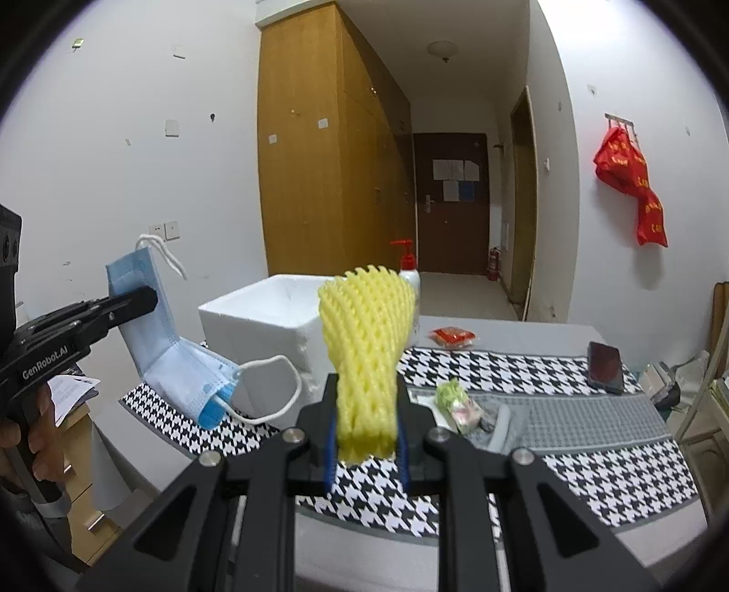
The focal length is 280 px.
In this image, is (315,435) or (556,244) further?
(556,244)

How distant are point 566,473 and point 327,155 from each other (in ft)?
5.448

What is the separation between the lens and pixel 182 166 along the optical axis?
1032 mm

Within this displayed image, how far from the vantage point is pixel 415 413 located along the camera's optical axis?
9.0 centimetres

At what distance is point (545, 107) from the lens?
1135 millimetres

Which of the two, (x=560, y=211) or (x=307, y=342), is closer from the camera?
(x=307, y=342)

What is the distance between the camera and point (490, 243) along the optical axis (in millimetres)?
3579

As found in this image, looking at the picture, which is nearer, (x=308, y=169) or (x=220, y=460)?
(x=220, y=460)

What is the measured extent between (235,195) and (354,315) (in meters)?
1.654

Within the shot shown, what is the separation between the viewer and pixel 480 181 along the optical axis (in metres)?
3.310

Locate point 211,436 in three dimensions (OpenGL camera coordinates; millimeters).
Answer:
(-212, -175, -314)

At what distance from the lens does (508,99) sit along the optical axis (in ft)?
6.600

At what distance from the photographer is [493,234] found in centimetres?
351.9

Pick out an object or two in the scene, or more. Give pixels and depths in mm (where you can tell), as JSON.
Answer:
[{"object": "red packet", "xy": [454, 337], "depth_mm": 507}, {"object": "yellow foam net sleeve", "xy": [365, 328]}, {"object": "white foam box", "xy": [269, 314]}, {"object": "green-pink packet", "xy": [457, 408], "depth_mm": 315}, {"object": "pump bottle", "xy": [408, 273]}, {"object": "houndstooth cloth", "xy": [570, 474], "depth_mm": 211}]

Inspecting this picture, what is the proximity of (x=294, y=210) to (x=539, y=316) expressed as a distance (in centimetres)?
179.2

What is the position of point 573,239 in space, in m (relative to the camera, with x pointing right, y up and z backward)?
(1.065, 0.360, -1.096)

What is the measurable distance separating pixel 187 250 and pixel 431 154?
11.251 ft

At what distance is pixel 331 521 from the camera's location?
0.690 ft
